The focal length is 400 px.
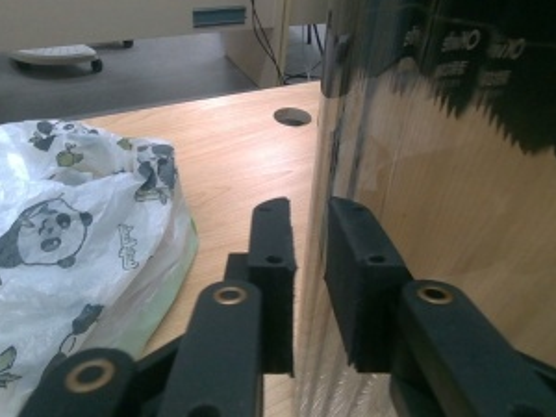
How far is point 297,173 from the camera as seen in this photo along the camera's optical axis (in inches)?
16.96

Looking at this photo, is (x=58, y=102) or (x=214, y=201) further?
(x=58, y=102)

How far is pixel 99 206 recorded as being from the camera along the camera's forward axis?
25.2 centimetres

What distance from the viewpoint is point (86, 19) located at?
1298mm

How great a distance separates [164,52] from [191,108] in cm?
177.9

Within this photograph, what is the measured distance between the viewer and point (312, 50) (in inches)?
85.26

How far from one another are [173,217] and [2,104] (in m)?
1.71

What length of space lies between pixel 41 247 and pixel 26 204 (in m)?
0.03

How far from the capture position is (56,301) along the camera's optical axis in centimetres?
21.9

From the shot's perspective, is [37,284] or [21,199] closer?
[37,284]

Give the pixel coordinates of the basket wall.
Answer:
[505, 219]

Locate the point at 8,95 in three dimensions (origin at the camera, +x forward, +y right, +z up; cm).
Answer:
(163.1, -112.1, 47.0)

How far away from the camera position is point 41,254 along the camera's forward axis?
22.8 centimetres

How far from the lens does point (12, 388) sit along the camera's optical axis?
20.0 centimetres

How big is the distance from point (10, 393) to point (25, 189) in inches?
4.89

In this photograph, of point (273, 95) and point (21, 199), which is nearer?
point (21, 199)

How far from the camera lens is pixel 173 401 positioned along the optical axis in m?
0.05

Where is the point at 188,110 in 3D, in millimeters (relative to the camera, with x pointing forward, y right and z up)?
(512, -115, 126)
